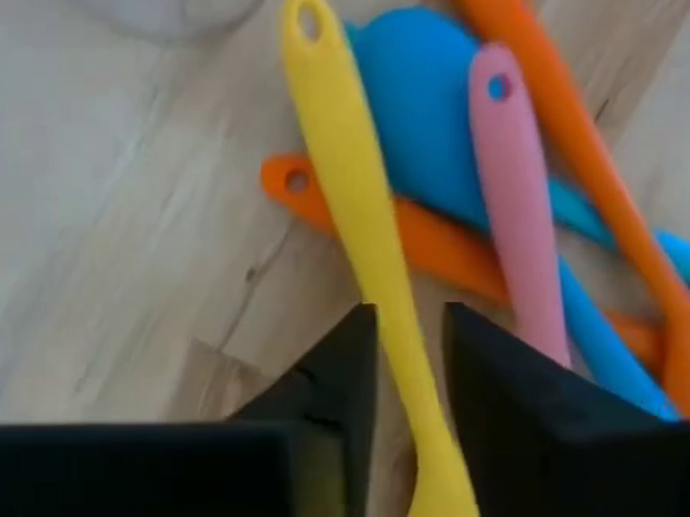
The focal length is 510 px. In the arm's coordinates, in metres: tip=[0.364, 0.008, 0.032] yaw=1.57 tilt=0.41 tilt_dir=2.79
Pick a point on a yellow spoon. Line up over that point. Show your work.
Yellow spoon: pixel (348, 154)
Where the gripper would land: (388, 311)
Gap right in the picture ~ -0.012 m
Gap up in the picture ~ 0.040 m
Picture right, in the arm's axes = (cos(yaw), sin(yaw)) = (cos(1.57), sin(1.57)) = (0.001, 1.000)
Picture up, in the arm's axes = (-sin(yaw), cos(yaw)) = (-1.000, 0.001)
Move = gap right * picture right + gap up * picture up = -0.012 * (0.001, 1.000) + 0.040 * (-1.000, 0.001) = (-0.040, -0.012) m
Target = tip + move = (0.364, 0.008) + (-0.040, -0.012) = (0.324, -0.004) m
Length of the move = sqrt((-0.040)**2 + (-0.012)**2) = 0.042 m
Lined up before moving (within 0.02 m)? 0.042 >= 0.02, so no
